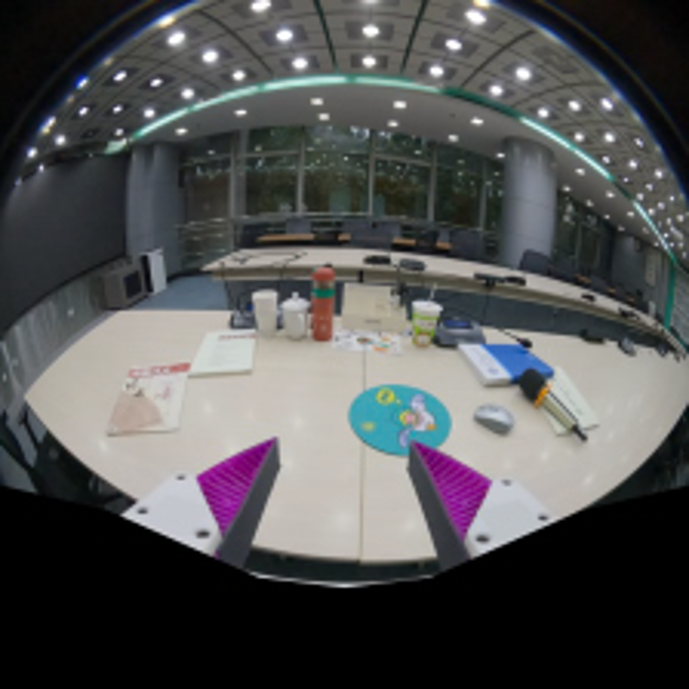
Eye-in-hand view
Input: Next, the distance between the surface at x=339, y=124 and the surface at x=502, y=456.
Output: 5.43 metres
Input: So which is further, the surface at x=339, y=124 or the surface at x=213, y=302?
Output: The surface at x=339, y=124
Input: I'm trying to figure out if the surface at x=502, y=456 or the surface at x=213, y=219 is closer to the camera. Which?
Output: The surface at x=502, y=456
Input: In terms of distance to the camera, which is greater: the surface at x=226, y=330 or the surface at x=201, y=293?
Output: The surface at x=201, y=293
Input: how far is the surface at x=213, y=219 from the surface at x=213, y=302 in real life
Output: 2.59 metres
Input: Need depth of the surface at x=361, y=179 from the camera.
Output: 4.55 metres
